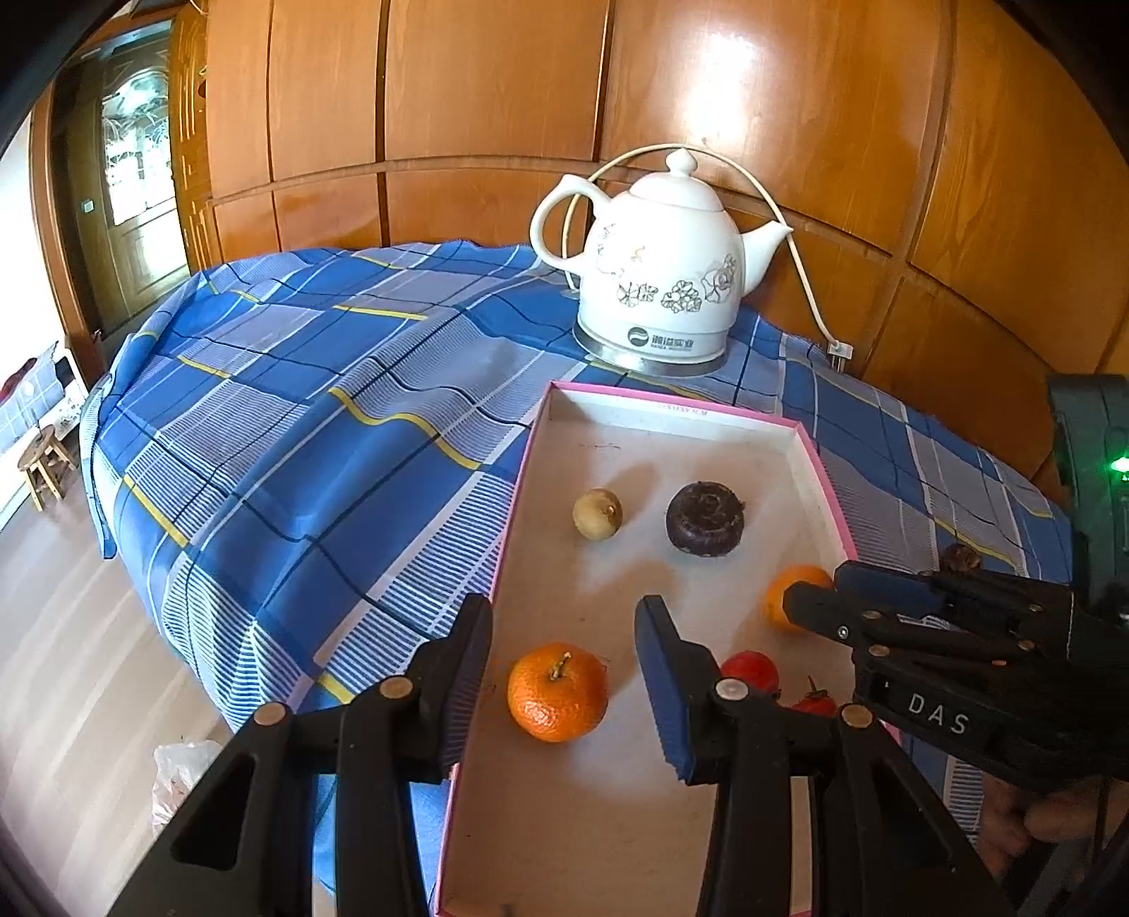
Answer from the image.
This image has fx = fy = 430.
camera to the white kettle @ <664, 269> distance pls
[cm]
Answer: 30.2 centimeters or so.
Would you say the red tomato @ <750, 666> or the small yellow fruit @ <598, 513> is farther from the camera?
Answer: The small yellow fruit, it's more distant.
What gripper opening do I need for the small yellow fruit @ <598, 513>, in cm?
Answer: Something like 2.5 centimeters.
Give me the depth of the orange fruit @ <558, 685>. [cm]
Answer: 14.3 centimeters from the camera.
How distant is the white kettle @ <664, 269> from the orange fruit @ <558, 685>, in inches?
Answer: Looks like 11.9 inches.
